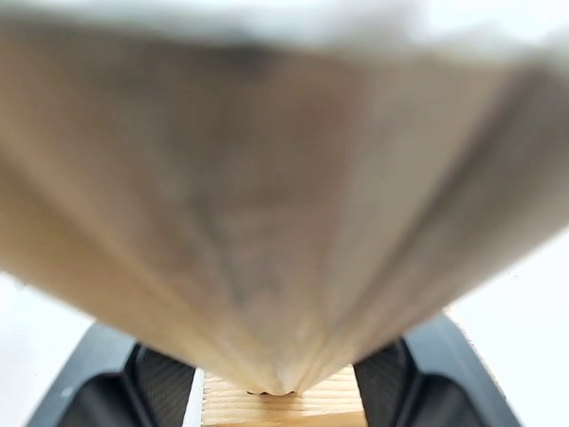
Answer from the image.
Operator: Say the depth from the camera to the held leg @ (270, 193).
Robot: That's 4.4 cm.
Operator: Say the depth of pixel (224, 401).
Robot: That's 9.5 cm.
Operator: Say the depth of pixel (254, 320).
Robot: That's 6.0 cm.
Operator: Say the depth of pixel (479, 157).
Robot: That's 4.4 cm.
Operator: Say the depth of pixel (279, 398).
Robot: That's 9.5 cm.
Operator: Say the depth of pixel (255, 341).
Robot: That's 6.5 cm.
